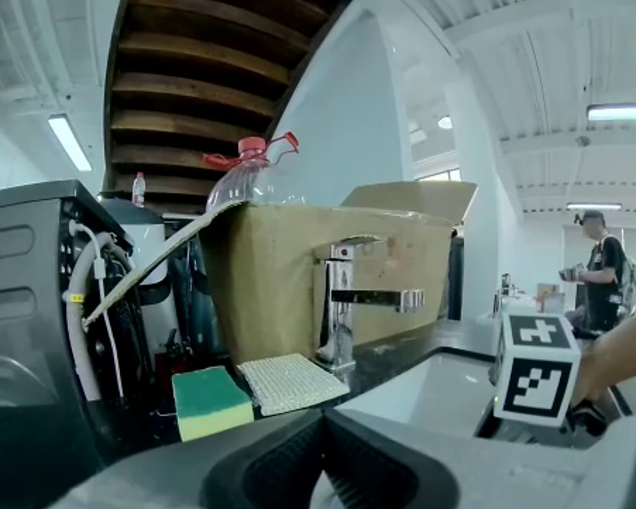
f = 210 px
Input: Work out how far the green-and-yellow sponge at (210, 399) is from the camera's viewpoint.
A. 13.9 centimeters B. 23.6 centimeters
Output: A
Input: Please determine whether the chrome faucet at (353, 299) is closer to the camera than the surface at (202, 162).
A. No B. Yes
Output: B
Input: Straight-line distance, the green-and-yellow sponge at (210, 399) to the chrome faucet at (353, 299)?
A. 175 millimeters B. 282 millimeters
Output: A
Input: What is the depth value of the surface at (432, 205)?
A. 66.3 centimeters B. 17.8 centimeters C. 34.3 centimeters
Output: A
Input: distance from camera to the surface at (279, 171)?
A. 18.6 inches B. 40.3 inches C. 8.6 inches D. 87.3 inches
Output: A
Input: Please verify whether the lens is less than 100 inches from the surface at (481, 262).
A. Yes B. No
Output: A
